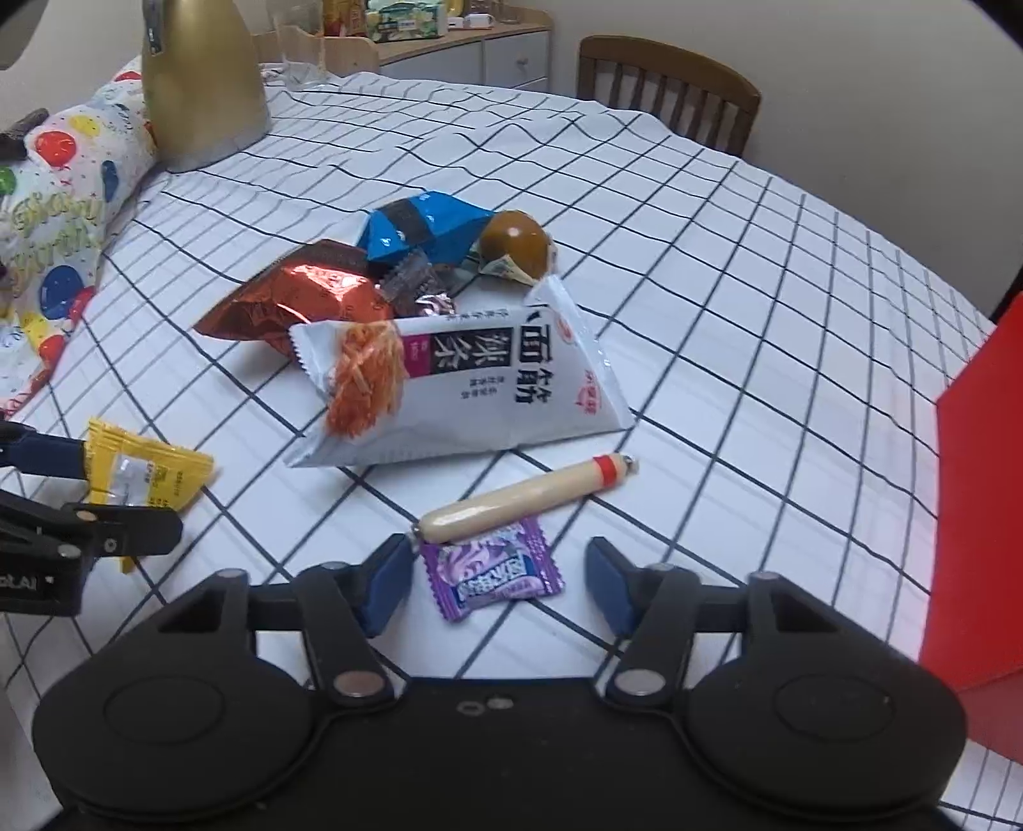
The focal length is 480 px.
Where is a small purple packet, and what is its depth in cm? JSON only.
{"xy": [506, 564], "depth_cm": 15.6}
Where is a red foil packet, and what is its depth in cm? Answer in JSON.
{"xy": [321, 281], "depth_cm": 17.9}
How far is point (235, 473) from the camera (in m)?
0.179
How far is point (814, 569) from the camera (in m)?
0.159
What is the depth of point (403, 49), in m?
0.571
